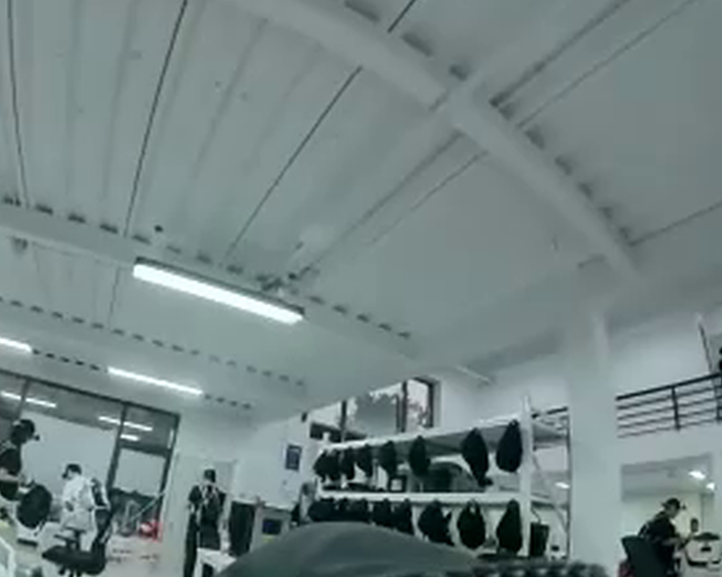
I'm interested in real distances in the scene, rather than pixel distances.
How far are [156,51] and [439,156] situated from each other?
137.8 centimetres

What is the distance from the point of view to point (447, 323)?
3.593 m

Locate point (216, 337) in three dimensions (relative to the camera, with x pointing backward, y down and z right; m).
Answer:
(-3.875, 0.468, -1.463)

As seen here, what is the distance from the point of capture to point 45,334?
10.958ft

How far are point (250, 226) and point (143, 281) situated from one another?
123.0 centimetres

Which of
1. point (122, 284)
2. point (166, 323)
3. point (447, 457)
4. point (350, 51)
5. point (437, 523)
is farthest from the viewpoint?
point (166, 323)

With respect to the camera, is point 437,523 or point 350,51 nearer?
point 350,51

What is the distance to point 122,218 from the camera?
2377 millimetres

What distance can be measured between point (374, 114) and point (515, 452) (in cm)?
178.1

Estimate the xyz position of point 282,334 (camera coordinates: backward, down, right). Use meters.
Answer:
(-3.807, 0.434, -0.751)

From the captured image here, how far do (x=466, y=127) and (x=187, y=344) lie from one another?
11.696 ft

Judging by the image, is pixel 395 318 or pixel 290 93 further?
pixel 395 318

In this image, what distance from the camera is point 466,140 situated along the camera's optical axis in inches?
78.02

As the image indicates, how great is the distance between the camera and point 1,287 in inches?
114.54

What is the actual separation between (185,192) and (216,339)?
2.103 m

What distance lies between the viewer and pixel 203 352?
4.269 metres

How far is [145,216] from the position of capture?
2378mm

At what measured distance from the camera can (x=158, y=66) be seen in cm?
156.4

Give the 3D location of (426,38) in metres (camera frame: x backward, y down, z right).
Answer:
(-1.566, -0.984, 0.295)

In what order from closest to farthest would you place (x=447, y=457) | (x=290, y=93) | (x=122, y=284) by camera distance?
(x=290, y=93) → (x=447, y=457) → (x=122, y=284)

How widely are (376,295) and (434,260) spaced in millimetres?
590

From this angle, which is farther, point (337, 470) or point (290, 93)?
point (337, 470)

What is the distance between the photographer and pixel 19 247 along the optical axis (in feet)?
8.085
